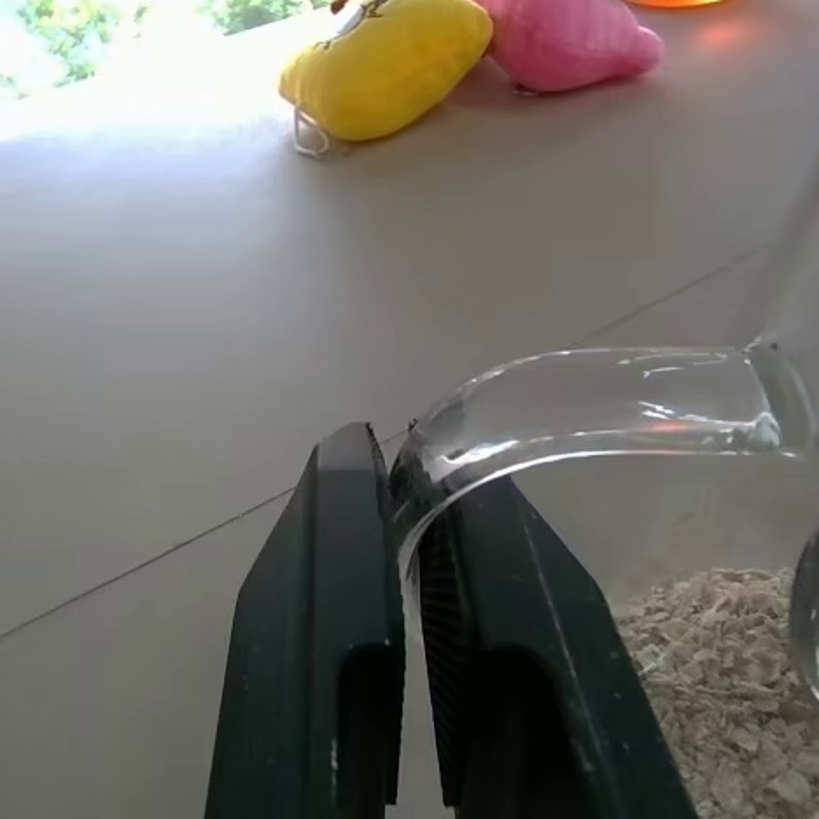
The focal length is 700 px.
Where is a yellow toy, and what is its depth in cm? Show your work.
Location: (391, 58)
Edge pixels: (342, 10), (435, 106)
Apparent size = sqrt((435 - 342)^2 + (106 - 10)^2) = 134 px
Actual size: about 6.2 cm
Depth = focal length * actual size / apparent size = 700 * 6.2 / 134 = 32.4 cm
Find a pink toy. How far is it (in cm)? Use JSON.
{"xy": [564, 34], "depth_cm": 33.5}
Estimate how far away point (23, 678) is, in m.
0.15
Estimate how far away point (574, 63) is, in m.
0.34
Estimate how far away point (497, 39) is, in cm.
34.2
